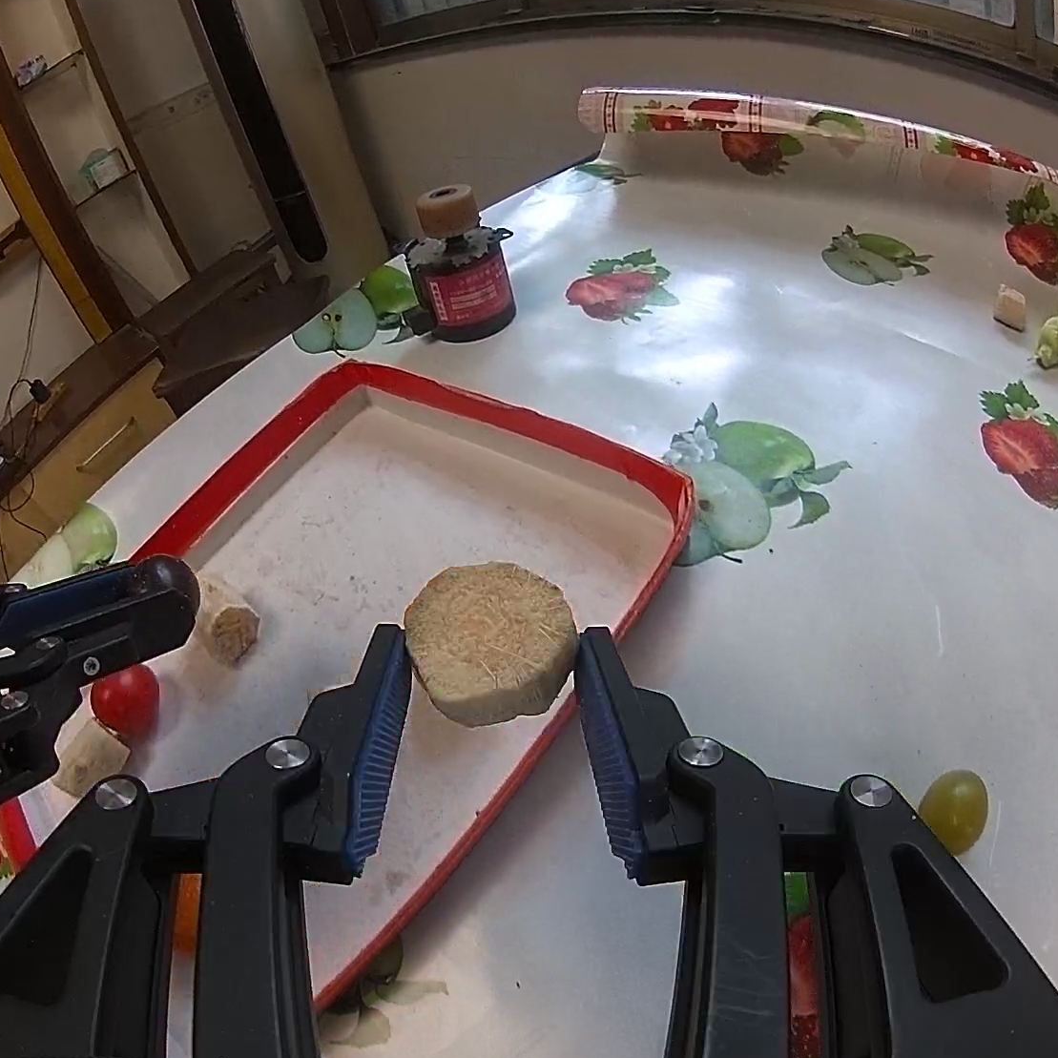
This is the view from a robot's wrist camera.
- Does moving the small red round fruit at x=126, y=701 a short way to the left in the image take it farther from the beige chunk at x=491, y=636?
= yes
- Pick the item nearer the photo's left edge: the small red round fruit at x=126, y=701 or the beige chunk?
= the small red round fruit
- Is it correct to say that the small red round fruit at x=126, y=701 sits farther from the camera than the beige chunk?
= yes
- Which of the small red round fruit at x=126, y=701 or the beige chunk could the wrist camera touch with a longer straight move?
= the small red round fruit
